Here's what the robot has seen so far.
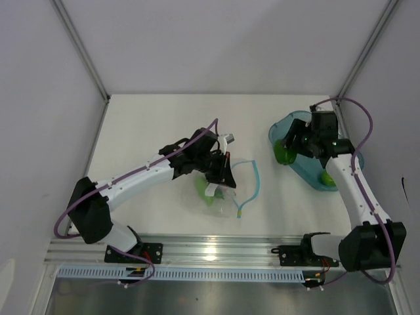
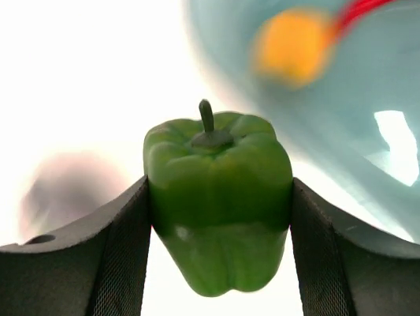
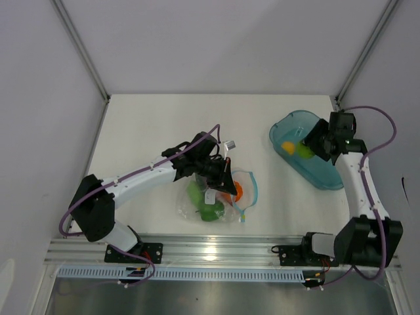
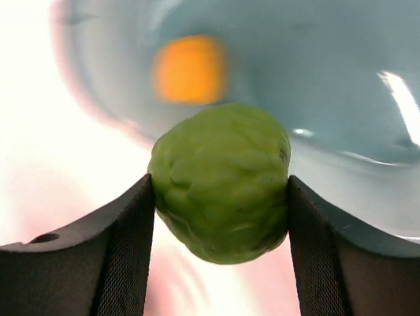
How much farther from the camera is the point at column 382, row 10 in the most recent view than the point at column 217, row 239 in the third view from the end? 4.7 inches
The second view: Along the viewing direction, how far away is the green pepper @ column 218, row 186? 4.5 inches
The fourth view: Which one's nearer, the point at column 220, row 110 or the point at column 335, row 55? the point at column 220, row 110
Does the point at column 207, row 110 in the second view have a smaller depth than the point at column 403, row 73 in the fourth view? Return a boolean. true
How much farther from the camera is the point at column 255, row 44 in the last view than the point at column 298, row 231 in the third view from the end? 6.5 inches
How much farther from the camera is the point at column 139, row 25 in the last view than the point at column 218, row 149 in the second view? 7.6 inches
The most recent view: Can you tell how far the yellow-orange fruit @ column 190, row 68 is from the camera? 10.4 inches
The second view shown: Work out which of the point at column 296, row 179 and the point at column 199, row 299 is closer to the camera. the point at column 296, row 179
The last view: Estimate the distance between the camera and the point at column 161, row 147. 5.8 inches
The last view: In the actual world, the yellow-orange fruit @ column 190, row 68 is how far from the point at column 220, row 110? 5.0 inches
